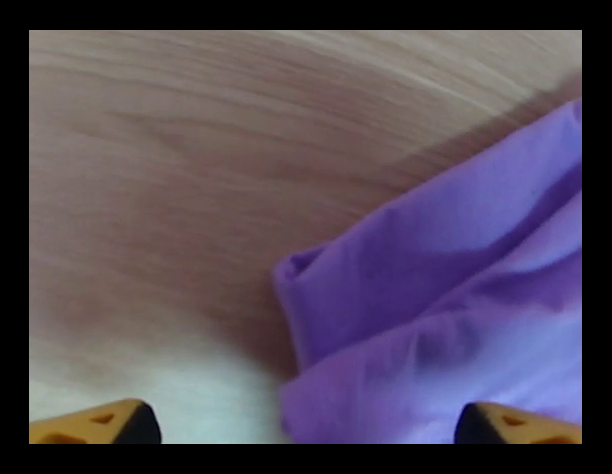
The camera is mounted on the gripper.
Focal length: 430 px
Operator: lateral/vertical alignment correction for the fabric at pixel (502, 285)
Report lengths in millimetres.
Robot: right 64, up 5
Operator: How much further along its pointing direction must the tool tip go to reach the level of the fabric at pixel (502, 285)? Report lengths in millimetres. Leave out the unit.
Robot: 47
